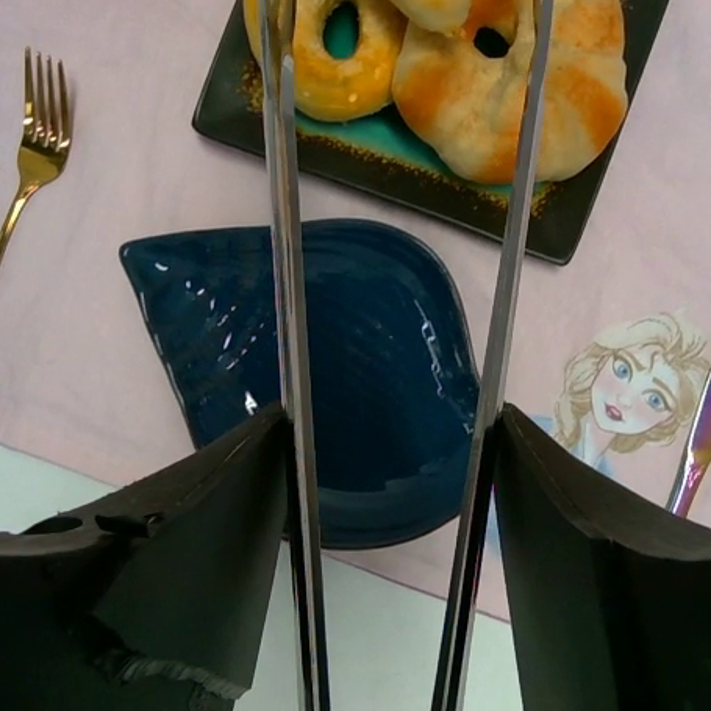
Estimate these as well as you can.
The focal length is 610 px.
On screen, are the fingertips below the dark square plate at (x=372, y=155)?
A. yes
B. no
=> A
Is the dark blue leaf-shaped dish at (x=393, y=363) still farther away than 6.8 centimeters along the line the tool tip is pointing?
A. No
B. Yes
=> B
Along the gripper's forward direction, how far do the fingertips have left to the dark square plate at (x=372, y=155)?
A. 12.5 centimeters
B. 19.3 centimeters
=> B
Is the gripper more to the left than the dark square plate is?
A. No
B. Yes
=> A
